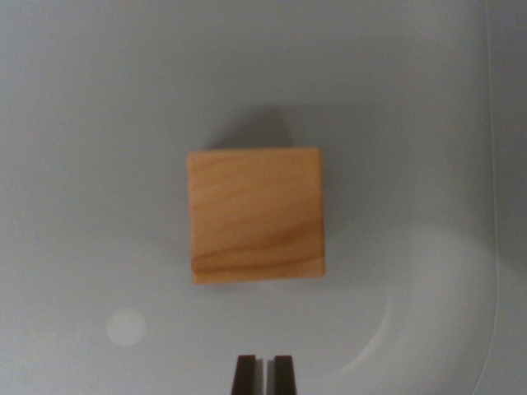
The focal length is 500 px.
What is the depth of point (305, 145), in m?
0.207
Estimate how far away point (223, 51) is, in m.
0.201
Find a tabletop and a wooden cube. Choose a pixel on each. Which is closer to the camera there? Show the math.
Tabletop: at (99, 123), depth ≈ 19.8 cm
Wooden cube: at (255, 216), depth ≈ 16.3 cm
Depths: 16.3 < 19.8
Answer: wooden cube
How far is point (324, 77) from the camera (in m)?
0.206
